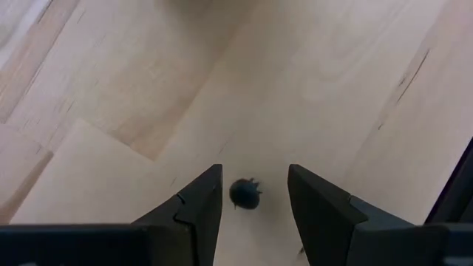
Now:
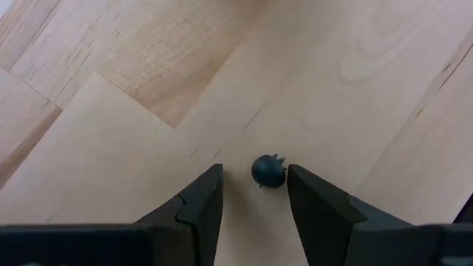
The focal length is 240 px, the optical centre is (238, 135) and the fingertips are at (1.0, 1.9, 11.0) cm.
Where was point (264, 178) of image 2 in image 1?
[242, 200]
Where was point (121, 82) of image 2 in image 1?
[103, 124]
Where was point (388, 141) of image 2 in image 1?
[355, 152]
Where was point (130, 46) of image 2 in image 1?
[108, 91]
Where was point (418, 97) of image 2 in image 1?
[378, 111]
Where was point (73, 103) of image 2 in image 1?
[63, 146]
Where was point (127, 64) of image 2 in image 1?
[107, 108]
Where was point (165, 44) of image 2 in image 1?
[139, 87]
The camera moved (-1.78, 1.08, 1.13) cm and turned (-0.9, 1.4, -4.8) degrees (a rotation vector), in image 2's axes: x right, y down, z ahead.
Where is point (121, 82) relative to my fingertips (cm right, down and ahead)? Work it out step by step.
Same point in image 1: (103, 124)
Lens distortion: small
Corrected for the turn = (103, 124) rotated by (0.9, -1.4, 4.8) degrees = (97, 108)
Parallax in y = 108 - 82 = 26 px
Pixels from centre = 108 - 135 = -27 px
Depth = (focal length · move down - pixels from centre · move ahead) / parallax = (240 · 1.08 - (-27) · 1.13) / 26 = (259.2 - (-30.51)) / 26 = 289.71 / 26 = 11.1 cm
Right of the camera = (x - centre x) · depth / focal length = (121 - 238) · 11.1 / 240 = -5.4 cm
Down from the camera = (y - centre y) · depth / focal length = (82 - 135) · 11.1 / 240 = -2.5 cm
From the fingertips = (right, down, depth) - fingertips = (-5.4, -2.5, 11.1) - (1.0, 1.9, 11.0) = (-6.4, -4.4, 0.1) cm
Would closing now pinch that exact spot? no
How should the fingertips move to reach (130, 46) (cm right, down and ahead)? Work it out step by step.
Same point in image 1: (108, 91)
Lens distortion: small
Corrected for the turn = (108, 91) rotated by (0.9, -1.4, 4.8) degrees = (104, 75)
Parallax in y = 75 - 46 = 29 px
Pixels from centre = 75 - 135 = -60 px
Depth = (focal length · move down - pixels from centre · move ahead) / parallax = (240 · 1.08 - (-60) · 1.13) / 29 = (259.2 - (-67.8)) / 29 = 327 / 29 = 11.3 cm
Right of the camera = (x - centre x) · depth / focal length = (130 - 238) · 11.3 / 240 = -5.1 cm
Down from the camera = (y - centre y) · depth / focal length = (46 - 135) · 11.3 / 240 = -4.2 cm
From the fingertips = (right, down, depth) - fingertips = (-5.1, -4.2, 11.3) - (1.0, 1.9, 11.0) = (-6.1, -6.1, 0.3) cm
Would closing now pinch that exact spot? no
